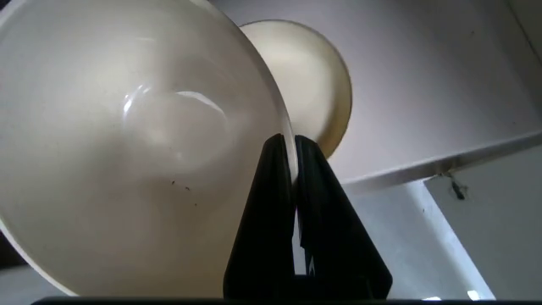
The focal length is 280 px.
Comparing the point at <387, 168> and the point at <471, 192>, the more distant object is the point at <471, 192>.
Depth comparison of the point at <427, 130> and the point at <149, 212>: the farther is the point at <427, 130>.
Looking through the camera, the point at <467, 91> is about 8.4 in away.
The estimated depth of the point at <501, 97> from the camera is 8.2 in.
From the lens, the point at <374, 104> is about 9.1 in away.
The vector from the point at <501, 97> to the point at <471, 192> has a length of 7.8 in.
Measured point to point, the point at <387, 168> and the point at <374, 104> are 2.1 in apart.
